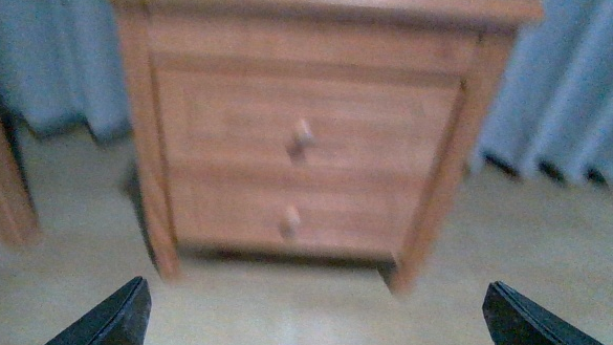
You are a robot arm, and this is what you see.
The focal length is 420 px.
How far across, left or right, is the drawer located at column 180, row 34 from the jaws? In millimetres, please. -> Left by 115 mm
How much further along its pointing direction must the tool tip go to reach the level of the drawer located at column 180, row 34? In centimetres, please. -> Around 41.9 cm
